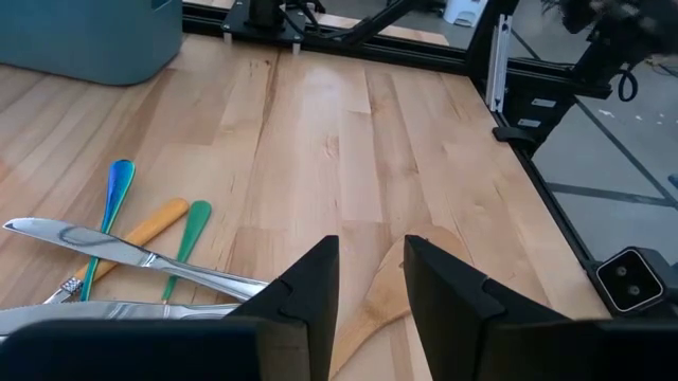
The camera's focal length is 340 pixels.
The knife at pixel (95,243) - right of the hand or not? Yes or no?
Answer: no
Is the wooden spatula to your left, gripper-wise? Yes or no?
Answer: no
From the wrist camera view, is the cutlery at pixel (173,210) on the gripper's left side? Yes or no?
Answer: yes
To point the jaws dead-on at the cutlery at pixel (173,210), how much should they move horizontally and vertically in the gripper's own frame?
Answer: left 154 millimeters / down 57 millimeters
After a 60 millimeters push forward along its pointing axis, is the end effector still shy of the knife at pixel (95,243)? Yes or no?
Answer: yes
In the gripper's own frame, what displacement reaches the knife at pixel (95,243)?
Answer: left 189 millimeters / down 63 millimeters / forward 122 millimeters
